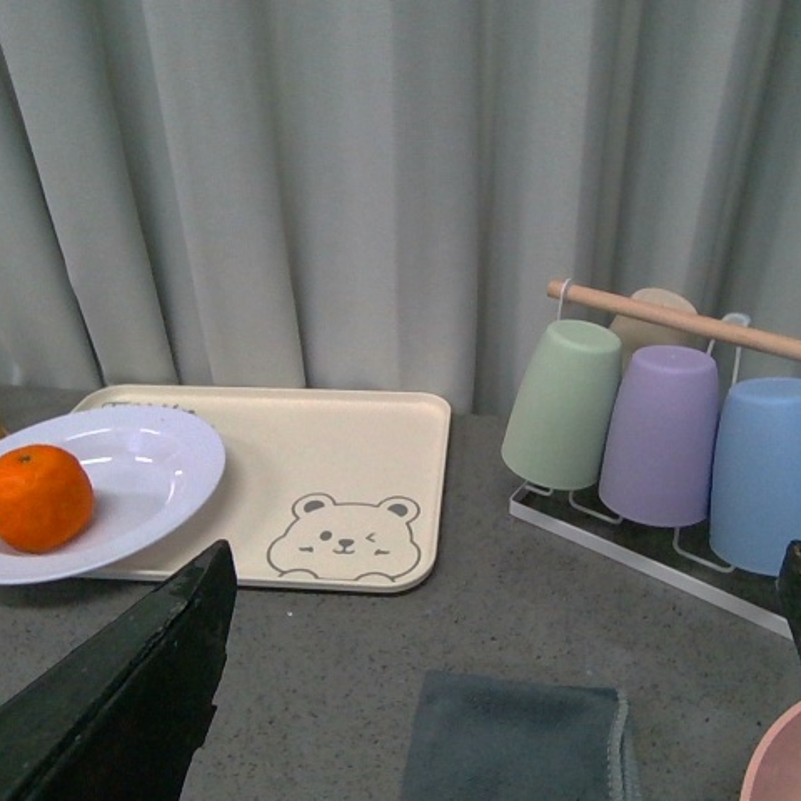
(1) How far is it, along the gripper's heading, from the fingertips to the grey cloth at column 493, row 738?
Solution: About 149 millimeters.
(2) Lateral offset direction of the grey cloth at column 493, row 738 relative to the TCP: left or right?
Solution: Right.
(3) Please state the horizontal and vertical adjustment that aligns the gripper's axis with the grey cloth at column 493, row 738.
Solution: 21 millimeters to the right, then 270 millimeters down.
